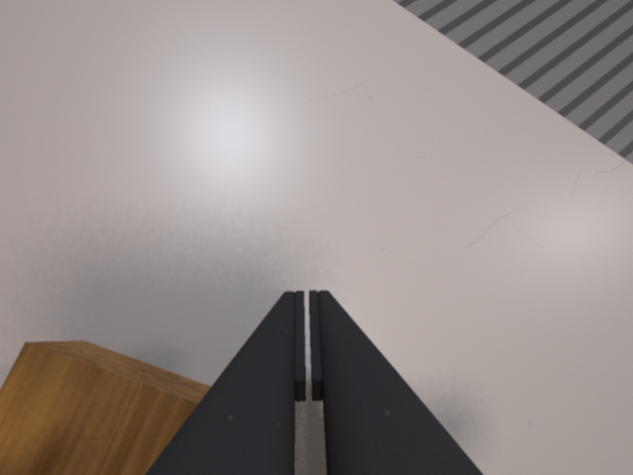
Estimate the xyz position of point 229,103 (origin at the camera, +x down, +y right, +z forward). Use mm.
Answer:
(-42, -28, 135)

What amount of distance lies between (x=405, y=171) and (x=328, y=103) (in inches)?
1.33

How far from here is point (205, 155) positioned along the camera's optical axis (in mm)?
130

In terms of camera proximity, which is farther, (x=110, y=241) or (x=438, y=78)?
(x=438, y=78)

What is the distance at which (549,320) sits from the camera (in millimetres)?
135

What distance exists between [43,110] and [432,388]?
0.141 metres

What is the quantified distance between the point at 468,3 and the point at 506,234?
0.295 ft

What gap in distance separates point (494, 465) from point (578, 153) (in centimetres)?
10.8

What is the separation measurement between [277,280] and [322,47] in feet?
0.266

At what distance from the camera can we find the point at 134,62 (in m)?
0.133

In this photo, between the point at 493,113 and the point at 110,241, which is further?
the point at 493,113

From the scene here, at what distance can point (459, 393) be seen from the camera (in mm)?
125

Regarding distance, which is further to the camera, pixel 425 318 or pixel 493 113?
pixel 493 113

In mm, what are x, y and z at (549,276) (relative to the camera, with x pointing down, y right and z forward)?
(13, 76, 138)

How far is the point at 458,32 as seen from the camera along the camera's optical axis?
15.7cm

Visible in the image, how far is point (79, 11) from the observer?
13.4 cm

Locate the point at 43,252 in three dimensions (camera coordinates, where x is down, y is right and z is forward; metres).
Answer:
(0.004, -0.075, 0.116)

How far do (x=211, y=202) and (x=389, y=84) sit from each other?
2.86 inches

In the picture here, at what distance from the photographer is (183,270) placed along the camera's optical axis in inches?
4.76

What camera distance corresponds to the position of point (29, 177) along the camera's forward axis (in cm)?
12.0

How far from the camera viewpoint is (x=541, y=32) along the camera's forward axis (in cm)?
16.3
